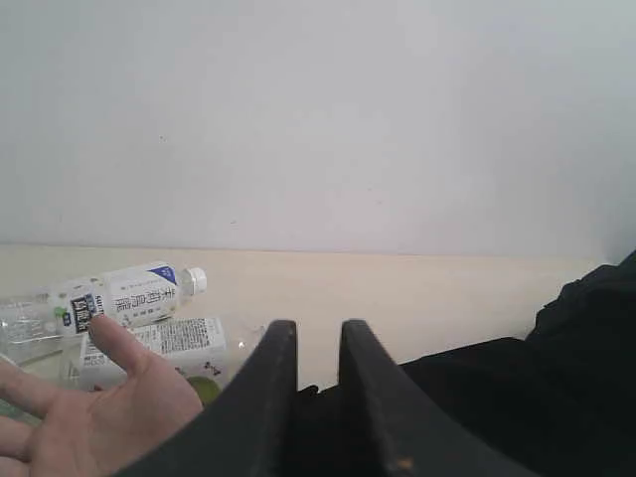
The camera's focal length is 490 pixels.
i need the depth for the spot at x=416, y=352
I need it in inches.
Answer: Depth: 20.0 inches.
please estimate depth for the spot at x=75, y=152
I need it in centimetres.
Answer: The depth is 66.8 centimetres.
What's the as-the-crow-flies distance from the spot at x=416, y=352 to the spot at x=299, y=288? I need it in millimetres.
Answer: It's about 176 millimetres.
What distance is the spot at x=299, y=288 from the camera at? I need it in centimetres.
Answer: 62.0 centimetres or so.
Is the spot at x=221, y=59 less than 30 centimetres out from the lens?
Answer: no
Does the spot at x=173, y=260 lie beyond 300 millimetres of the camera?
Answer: yes
